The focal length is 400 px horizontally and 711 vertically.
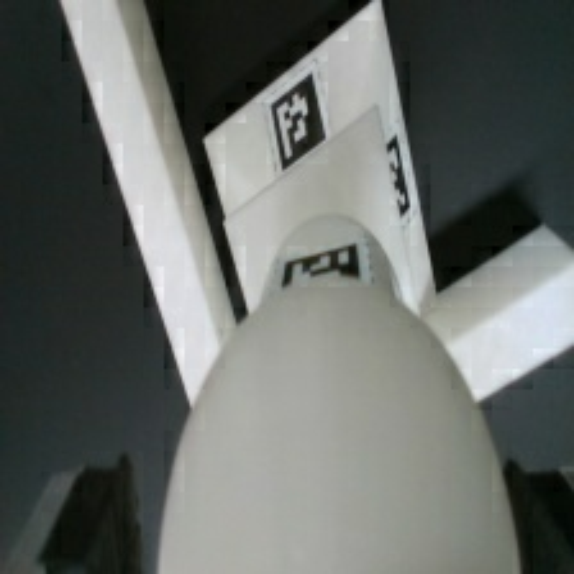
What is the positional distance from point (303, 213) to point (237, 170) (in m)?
0.059

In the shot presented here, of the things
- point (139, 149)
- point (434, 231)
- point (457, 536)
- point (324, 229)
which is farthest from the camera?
point (434, 231)

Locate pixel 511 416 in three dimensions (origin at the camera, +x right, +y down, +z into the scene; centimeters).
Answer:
(11.7, 4.0, 21.6)

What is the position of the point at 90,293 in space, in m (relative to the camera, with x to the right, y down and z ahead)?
(-0.104, 0.003, 0.211)

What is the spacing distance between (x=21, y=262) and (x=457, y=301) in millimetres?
219

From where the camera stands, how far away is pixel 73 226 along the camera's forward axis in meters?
0.205

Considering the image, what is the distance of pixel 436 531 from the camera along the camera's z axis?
60mm

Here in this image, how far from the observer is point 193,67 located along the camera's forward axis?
0.188m

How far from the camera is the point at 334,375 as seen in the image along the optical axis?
0.069 m

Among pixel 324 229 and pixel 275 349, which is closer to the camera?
pixel 275 349

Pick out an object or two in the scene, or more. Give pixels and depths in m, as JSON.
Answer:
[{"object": "white bar", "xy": [149, 219], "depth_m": 0.174}]

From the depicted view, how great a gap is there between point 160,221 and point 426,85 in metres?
0.124

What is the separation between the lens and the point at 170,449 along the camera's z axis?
0.745 feet

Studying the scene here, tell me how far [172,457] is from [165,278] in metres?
0.076

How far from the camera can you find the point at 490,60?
0.598 feet

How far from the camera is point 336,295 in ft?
0.249

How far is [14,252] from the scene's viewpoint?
209mm
